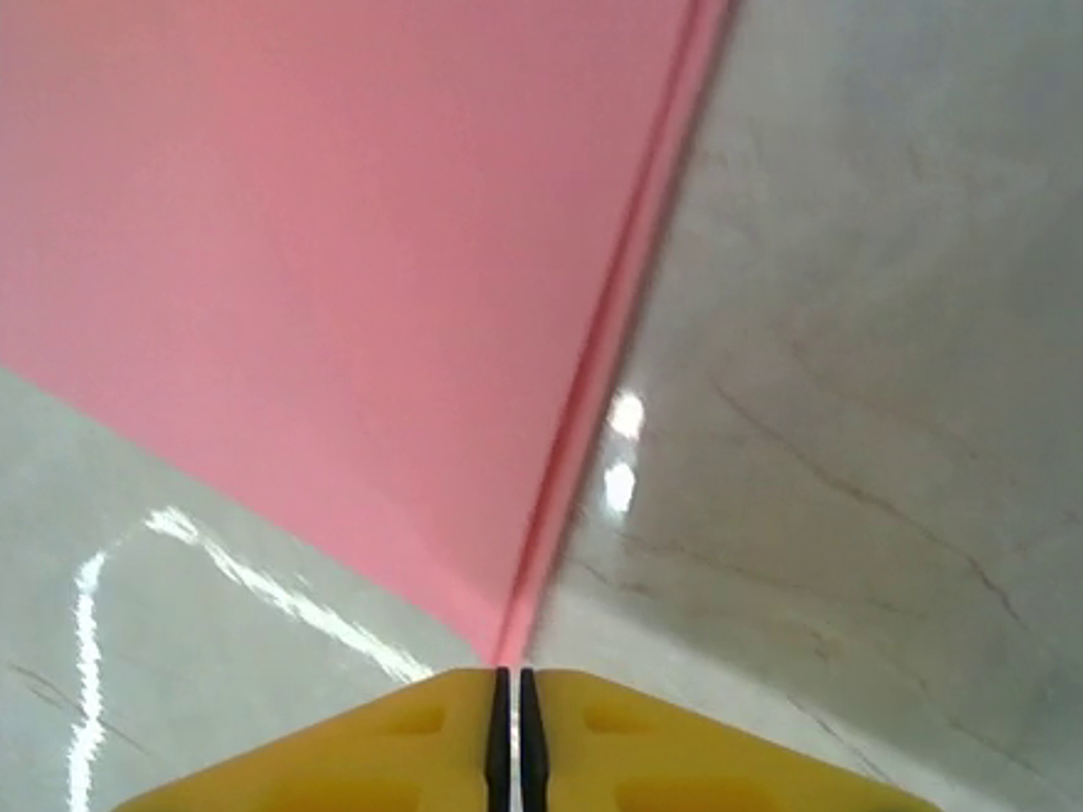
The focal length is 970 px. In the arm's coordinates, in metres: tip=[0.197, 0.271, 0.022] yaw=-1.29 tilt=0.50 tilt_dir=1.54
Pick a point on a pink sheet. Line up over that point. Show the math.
Pink sheet: at (349, 70)
Where the gripper would land: (588, 621)
Error right in the picture ≈ -0.026 m
Error up in the picture ≈ 0.060 m
Picture right, in the arm's axes = (cos(yaw), sin(yaw)) = (cos(-1.29), sin(-1.29)) = (0.277, -0.961)
Picture up, in the arm's axes = (-sin(yaw), cos(yaw)) = (0.961, 0.277)
Move = error right × picture right + error up × picture up = -0.026 × (0.277, -0.961) + 0.060 × (0.961, 0.277) = (0.050, 0.042) m
Target = tip + move = (0.197, 0.271) + (0.050, 0.042) = (0.247, 0.313) m
Length of the move = √(0.050² + 0.042²) = 0.065 m
Lined up to begin with (within 0.02 m)? 0.065 ≥ 0.02, so no
